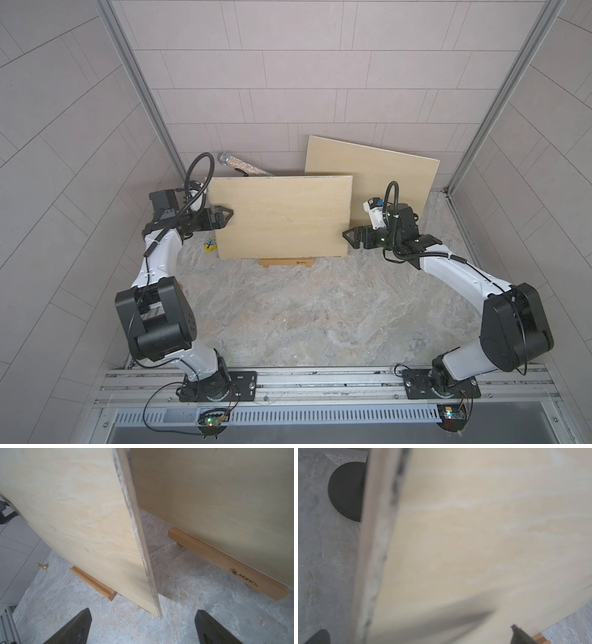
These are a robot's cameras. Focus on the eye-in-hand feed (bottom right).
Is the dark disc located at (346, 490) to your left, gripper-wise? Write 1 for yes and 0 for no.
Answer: 1
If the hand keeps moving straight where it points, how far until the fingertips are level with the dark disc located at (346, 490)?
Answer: 10.2 inches
